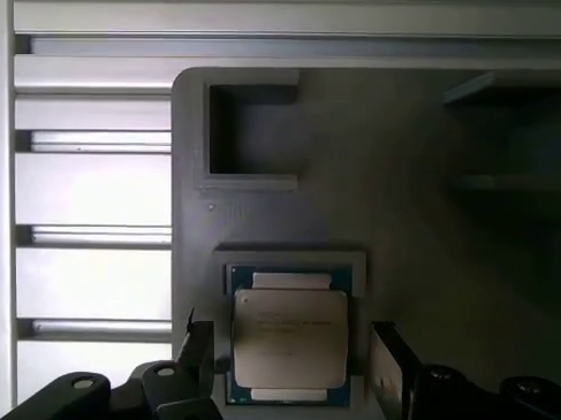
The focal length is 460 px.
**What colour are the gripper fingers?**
The gripper fingers are black.

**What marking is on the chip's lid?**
There are faint lines of printed text on it.

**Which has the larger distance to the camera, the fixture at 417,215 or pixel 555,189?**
fixture at 417,215

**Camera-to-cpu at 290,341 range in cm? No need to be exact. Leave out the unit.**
17

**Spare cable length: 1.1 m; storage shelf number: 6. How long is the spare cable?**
The spare cable is 1.1 m long.

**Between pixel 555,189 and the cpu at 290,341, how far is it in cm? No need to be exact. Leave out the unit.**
10

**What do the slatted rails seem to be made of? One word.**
Metal

